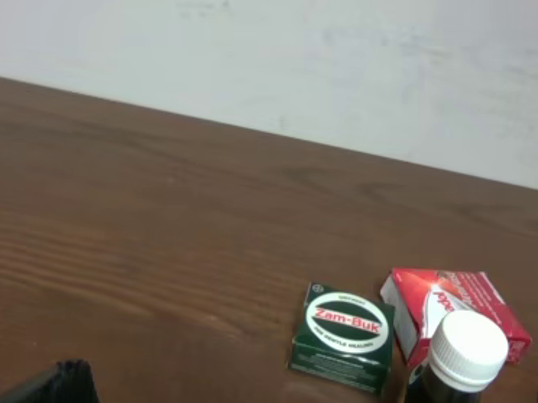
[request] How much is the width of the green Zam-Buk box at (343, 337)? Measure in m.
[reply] 0.060 m
